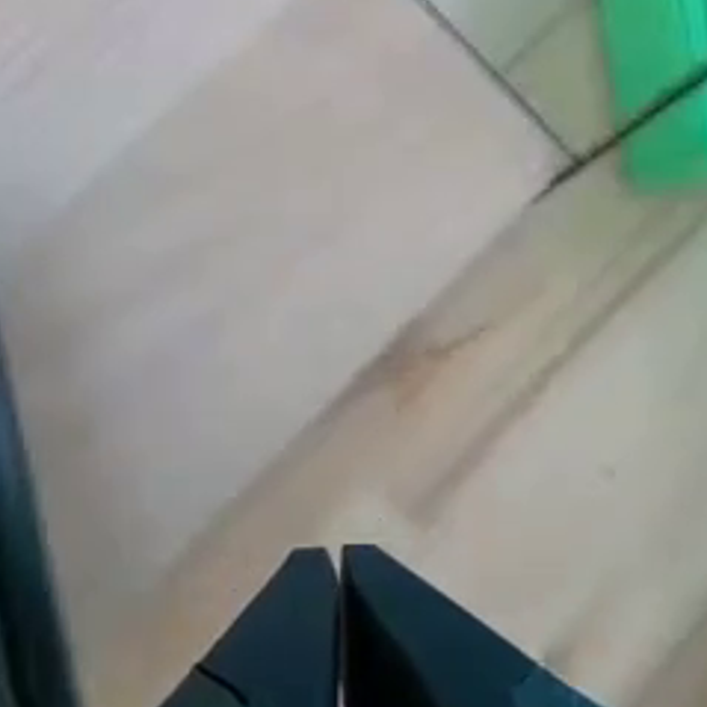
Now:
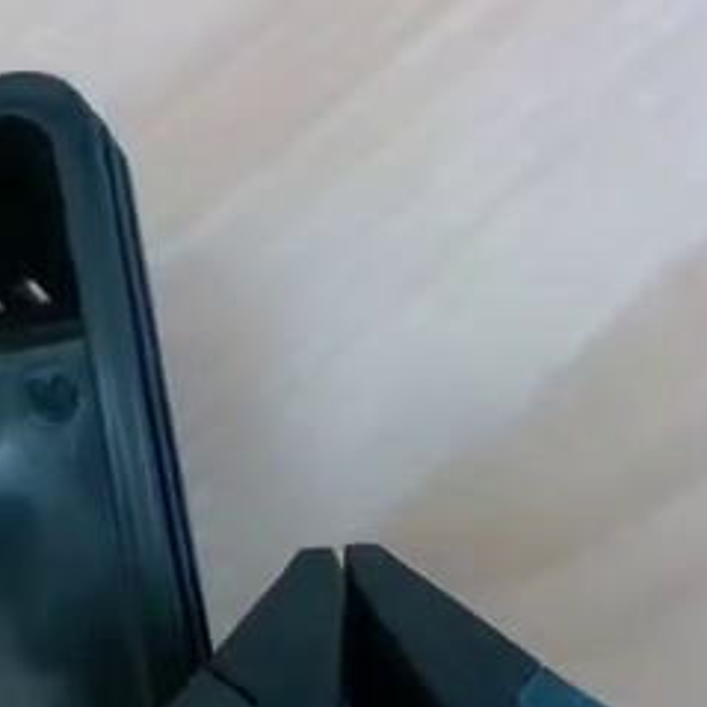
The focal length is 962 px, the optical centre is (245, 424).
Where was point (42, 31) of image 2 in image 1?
out of view
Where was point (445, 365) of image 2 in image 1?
out of view
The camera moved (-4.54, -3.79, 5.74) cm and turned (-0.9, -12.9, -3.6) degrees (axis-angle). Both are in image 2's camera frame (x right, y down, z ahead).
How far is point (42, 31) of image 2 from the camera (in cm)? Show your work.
Same point in image 1: out of view, so can't triangulate
Depth by eye ≈ 16.7 cm
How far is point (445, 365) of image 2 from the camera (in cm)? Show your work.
Same point in image 1: out of view, so can't triangulate
Depth by eye ≈ 16.2 cm
